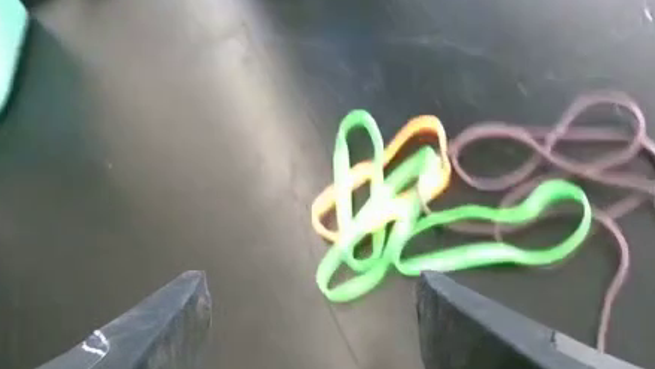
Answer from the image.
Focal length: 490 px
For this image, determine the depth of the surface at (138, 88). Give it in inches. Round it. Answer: 13 in.
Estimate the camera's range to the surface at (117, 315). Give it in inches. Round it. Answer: 9 in.
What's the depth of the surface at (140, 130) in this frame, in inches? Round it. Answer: 12 in.
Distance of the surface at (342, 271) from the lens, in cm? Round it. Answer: 21 cm.
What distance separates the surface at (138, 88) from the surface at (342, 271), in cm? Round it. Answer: 20 cm.
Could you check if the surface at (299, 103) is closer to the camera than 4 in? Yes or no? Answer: No.
